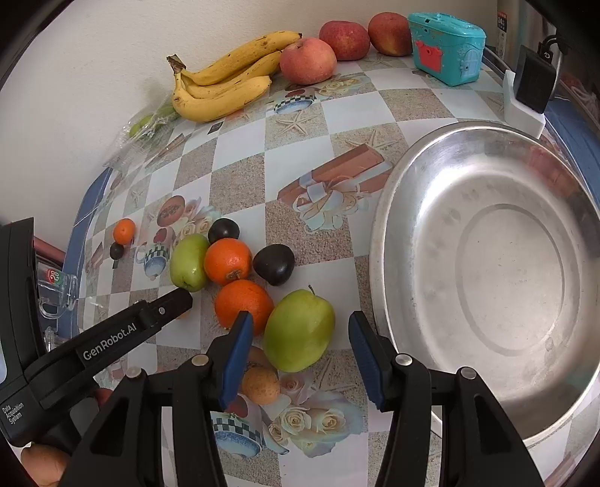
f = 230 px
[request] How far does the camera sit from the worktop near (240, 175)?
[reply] About 0.216m.
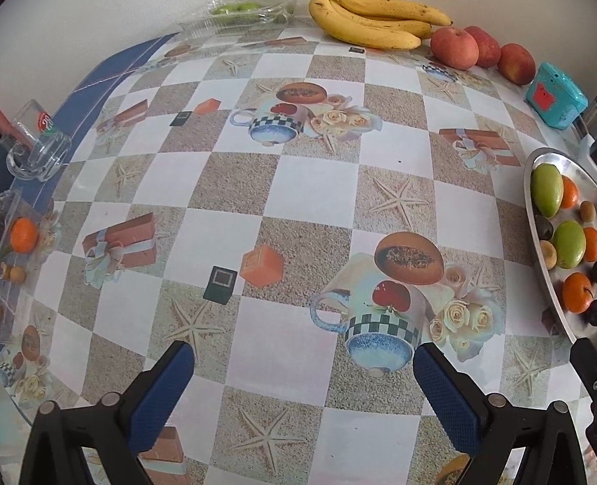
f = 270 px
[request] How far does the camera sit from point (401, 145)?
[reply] About 0.219m.
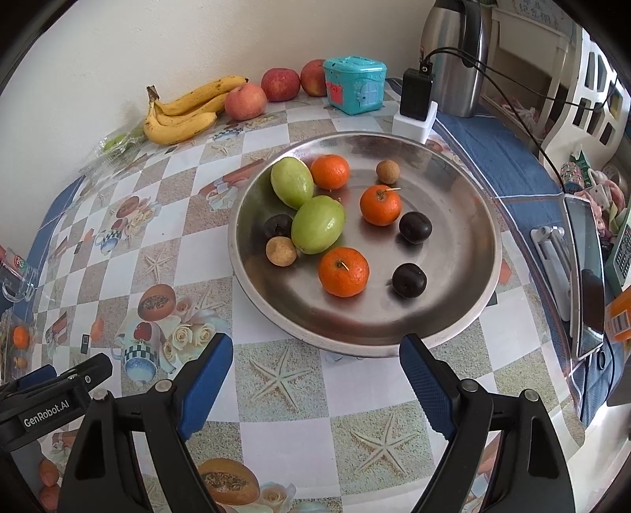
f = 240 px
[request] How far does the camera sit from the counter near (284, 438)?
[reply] About 0.141m.
